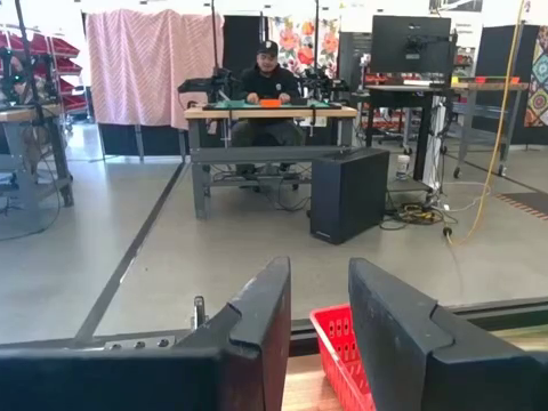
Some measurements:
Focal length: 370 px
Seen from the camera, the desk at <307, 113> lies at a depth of 2.48 m.
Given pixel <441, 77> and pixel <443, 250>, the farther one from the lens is pixel <441, 77>.
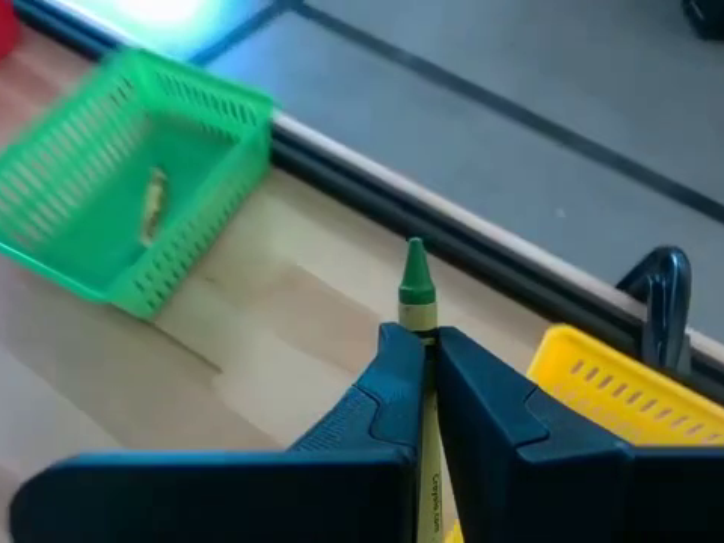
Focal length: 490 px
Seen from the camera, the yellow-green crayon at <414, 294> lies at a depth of 0.11 m.
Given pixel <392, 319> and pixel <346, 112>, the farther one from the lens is pixel <346, 112>.
